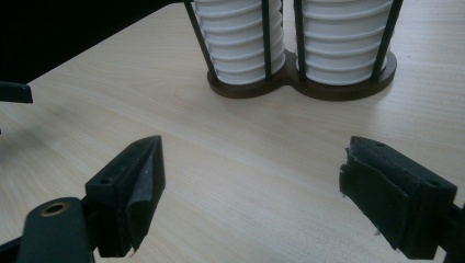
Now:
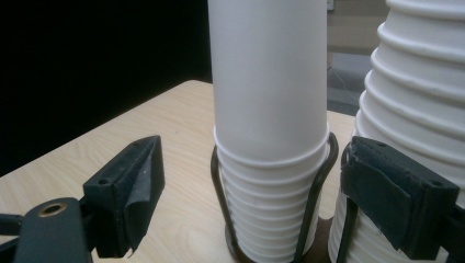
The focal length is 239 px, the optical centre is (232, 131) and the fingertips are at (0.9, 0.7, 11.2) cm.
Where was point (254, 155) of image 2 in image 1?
out of view
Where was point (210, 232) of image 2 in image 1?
[195, 85]
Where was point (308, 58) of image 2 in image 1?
out of view
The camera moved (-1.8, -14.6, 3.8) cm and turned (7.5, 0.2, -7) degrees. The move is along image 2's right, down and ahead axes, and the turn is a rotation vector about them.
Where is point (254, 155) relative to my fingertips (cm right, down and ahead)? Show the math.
Same point in image 1: out of view, so can't triangulate
Depth by eye ~ 15.7 cm
Right of the camera = (x - centre x) * depth / focal length = (254 - 232) * 15.7 / 239 = 1.4 cm
Down from the camera = (y - centre y) * depth / focal length = (155 - 131) * 15.7 / 239 = 1.6 cm
Offset = (right, down, depth) - fingertips = (1.4, 1.6, 15.7) - (0.9, 0.7, 11.2) = (0.5, 0.9, 4.5) cm
If I closed now, would that point be between the fingertips? no
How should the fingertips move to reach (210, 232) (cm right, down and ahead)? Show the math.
Same point in image 1: (195, 85)
Lens distortion: small
Corrected for the turn = (195, 85) rotated by (-7.5, -0.2, 7) degrees = (199, 113)
Parallax in y = 113 - 232 = -119 px
Pixels from centre = 113 - 131 = -18 px
Depth = (focal length * move down - pixels from centre * move ahead) / parallax = (239 * (-14.6) - (-18) * 3.8) / (-119) = (-3489.4 - (-68.4)) / (-119) = -3421 / (-119) = 28.7 cm
Right of the camera ~ -2.7 cm
Down from the camera ~ 12.3 cm
Offset = (right, down, depth) - fingertips = (-2.7, 12.3, 28.7) - (0.9, 0.7, 11.2) = (-3.6, 11.6, 17.5) cm
If I closed now, would that point be between the fingertips? no
